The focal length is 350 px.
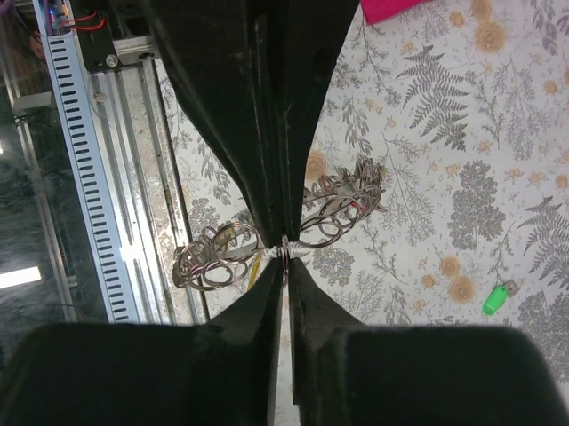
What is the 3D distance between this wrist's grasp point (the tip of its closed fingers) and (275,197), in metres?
0.033

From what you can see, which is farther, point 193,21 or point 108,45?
point 108,45

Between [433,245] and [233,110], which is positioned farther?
[433,245]

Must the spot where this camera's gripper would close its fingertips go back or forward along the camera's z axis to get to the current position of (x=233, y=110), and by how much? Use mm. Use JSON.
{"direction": "back", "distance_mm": 52}

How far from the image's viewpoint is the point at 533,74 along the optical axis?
499 millimetres

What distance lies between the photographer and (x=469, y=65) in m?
0.490

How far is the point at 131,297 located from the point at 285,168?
43.4cm

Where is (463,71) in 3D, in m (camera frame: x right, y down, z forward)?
(0.250, -0.207, 0.490)

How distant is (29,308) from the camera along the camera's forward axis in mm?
465

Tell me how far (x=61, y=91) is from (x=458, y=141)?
54.4 cm

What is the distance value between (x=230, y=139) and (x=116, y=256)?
16.93 inches

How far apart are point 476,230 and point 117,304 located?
20.57 inches

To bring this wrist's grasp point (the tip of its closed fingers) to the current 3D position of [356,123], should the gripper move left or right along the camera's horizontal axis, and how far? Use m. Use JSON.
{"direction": "right", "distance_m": 0.097}

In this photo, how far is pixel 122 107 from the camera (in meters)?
0.457

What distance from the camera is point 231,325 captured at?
0.250 feet

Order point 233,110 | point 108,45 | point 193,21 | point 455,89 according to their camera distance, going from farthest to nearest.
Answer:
point 455,89, point 108,45, point 233,110, point 193,21

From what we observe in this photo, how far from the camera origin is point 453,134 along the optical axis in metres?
0.495

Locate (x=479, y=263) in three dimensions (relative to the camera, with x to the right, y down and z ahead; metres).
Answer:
(0.285, 0.069, 0.513)

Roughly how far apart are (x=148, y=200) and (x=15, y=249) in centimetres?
18.7

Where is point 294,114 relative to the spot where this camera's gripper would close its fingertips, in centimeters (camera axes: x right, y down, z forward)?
(0.3, -4.9, -4.5)

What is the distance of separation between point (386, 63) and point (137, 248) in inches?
16.81

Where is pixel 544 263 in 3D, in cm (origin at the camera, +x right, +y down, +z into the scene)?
(39.0, 7.0, 52.2)

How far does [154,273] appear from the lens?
0.476 meters

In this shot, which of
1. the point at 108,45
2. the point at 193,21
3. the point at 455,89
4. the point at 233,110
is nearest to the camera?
the point at 193,21

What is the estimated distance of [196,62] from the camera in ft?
0.270

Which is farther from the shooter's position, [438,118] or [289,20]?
[438,118]

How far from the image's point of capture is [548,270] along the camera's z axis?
52.3 centimetres
